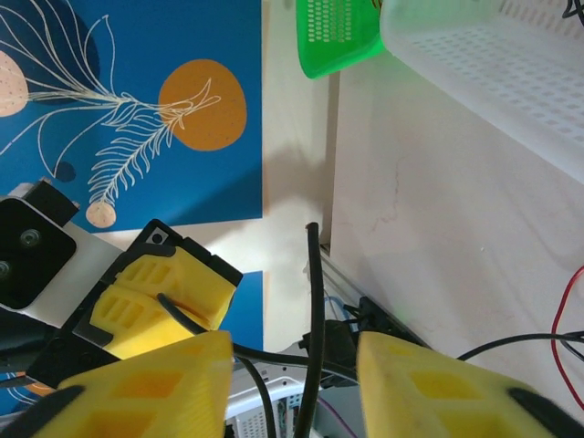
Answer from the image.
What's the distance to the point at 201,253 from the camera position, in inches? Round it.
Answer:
Roughly 9 inches.
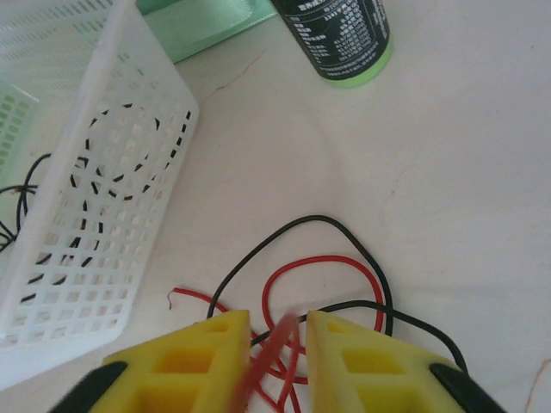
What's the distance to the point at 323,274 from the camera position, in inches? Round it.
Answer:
Roughly 7 inches.
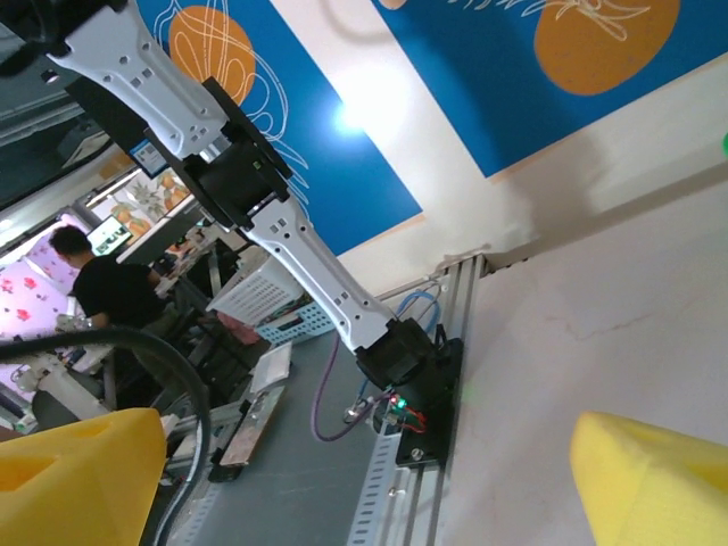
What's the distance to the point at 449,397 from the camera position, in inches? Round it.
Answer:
Roughly 22 inches.
